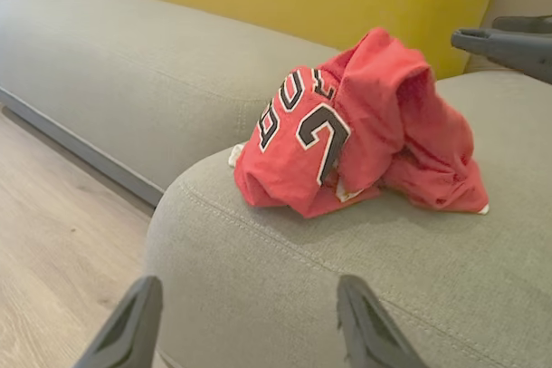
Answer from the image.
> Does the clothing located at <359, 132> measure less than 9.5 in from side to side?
Yes
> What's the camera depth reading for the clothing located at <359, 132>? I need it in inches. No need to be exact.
15 in
